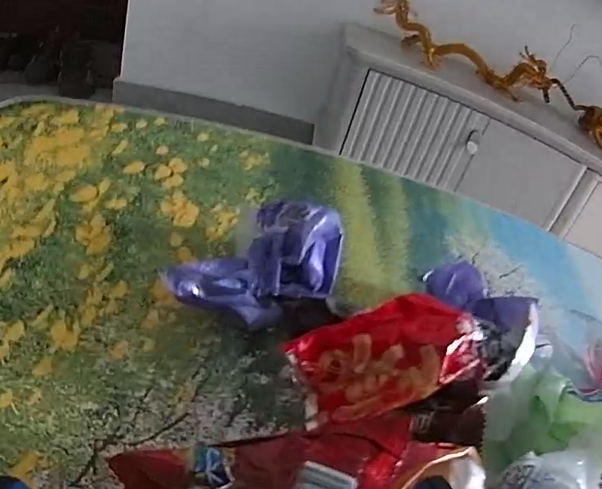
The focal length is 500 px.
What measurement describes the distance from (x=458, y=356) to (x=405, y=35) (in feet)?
3.953

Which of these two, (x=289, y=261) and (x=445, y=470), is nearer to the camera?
(x=445, y=470)

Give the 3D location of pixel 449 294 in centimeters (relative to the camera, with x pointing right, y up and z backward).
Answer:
(7.8, -2.4, -25.3)

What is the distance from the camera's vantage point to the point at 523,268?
13.83 inches

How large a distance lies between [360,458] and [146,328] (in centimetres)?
12.1

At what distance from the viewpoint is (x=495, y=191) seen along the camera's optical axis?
3.775 feet

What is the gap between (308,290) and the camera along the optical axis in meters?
0.235

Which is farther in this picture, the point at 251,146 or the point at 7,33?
the point at 7,33

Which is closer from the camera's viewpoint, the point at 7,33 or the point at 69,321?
the point at 69,321

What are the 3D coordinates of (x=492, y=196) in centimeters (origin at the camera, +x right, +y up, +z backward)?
(46.7, 13.0, -115.9)

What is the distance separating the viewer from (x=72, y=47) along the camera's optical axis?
4.698 ft

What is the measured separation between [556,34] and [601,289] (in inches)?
42.00

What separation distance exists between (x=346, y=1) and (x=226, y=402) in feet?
3.998

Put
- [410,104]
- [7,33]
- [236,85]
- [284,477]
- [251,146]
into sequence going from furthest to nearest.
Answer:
1. [7,33]
2. [236,85]
3. [410,104]
4. [251,146]
5. [284,477]

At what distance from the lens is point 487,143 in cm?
108.4

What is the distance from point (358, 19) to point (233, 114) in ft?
1.493

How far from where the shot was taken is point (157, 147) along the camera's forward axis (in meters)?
0.337

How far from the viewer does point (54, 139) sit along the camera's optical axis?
1.043ft

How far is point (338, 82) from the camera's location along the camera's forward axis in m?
1.140

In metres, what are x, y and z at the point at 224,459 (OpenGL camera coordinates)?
(-0.022, -0.063, -0.136)

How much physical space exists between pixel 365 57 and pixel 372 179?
2.353 ft

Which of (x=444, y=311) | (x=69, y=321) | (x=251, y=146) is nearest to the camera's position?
(x=444, y=311)

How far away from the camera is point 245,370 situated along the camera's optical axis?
8.19 inches
